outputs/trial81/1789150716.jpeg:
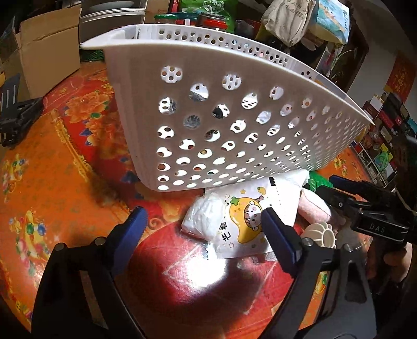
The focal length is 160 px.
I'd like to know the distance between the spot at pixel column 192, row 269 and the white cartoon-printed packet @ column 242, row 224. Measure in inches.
2.1 inches
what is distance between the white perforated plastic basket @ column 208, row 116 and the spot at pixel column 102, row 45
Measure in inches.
2.1 inches
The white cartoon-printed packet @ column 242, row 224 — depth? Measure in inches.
4.7 inches
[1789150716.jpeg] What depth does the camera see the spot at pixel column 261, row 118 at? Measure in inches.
3.2 inches
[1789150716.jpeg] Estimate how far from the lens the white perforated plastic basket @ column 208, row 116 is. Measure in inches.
2.7 inches
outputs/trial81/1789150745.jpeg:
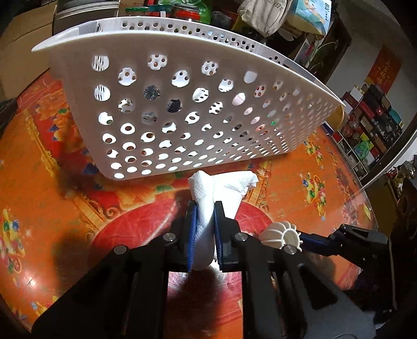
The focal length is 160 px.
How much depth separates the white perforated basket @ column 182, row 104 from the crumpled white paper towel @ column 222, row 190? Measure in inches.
2.3 inches
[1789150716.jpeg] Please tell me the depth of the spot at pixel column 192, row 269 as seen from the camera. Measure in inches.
4.3 inches
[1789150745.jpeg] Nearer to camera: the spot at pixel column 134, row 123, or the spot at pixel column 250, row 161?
the spot at pixel column 134, row 123
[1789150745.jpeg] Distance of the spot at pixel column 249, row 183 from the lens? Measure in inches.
5.8 inches
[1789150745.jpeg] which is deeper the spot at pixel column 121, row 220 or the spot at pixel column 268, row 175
the spot at pixel column 268, row 175
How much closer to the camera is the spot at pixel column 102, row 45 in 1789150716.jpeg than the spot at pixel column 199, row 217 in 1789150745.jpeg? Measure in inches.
3.2 inches
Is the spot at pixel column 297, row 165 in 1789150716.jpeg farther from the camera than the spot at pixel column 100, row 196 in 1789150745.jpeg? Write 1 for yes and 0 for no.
1
